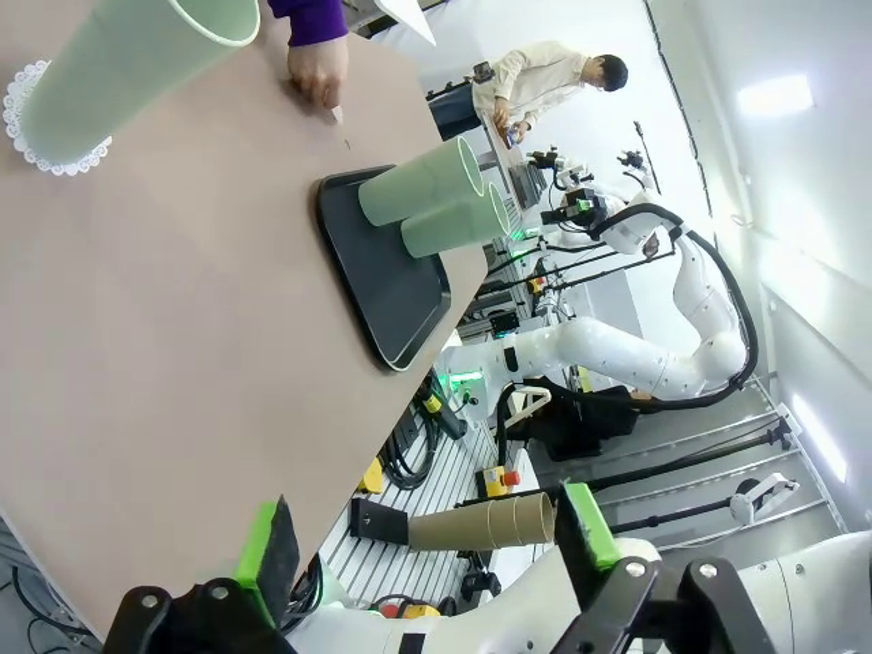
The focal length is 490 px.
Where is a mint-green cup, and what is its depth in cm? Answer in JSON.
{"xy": [443, 176], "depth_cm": 60.2}
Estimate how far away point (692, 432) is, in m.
3.900
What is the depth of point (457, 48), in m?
3.086
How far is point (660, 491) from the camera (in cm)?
349.8
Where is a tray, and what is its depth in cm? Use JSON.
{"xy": [398, 293], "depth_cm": 70.2}
